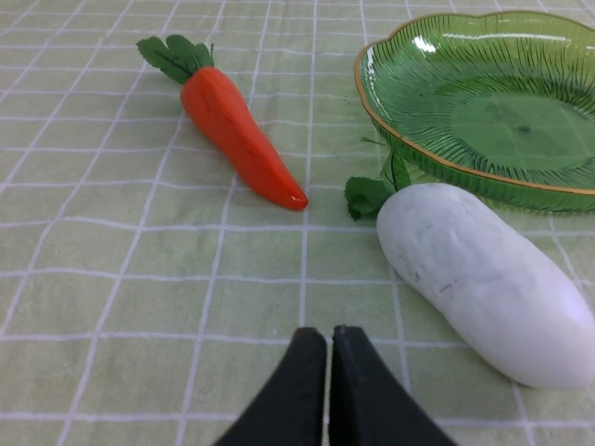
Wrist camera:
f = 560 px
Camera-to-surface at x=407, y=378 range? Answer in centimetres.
It's 24.6 centimeters away.
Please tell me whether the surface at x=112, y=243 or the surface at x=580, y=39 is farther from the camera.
The surface at x=580, y=39 is more distant.
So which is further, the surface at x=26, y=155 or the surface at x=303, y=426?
the surface at x=26, y=155
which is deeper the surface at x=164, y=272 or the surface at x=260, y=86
The surface at x=260, y=86, by depth.
